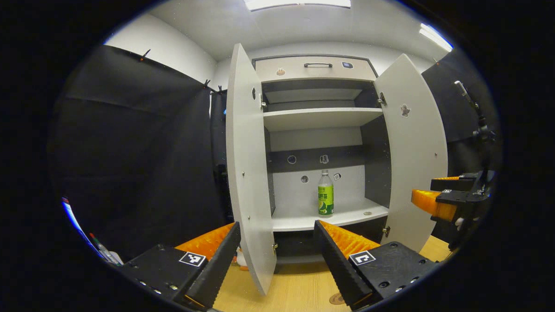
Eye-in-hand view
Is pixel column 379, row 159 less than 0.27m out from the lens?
No
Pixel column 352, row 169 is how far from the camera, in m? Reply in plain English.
0.714m, roughly.
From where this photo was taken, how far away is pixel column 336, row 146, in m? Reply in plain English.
About 0.718m.
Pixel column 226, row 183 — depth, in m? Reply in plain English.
It's about 1.144m away.
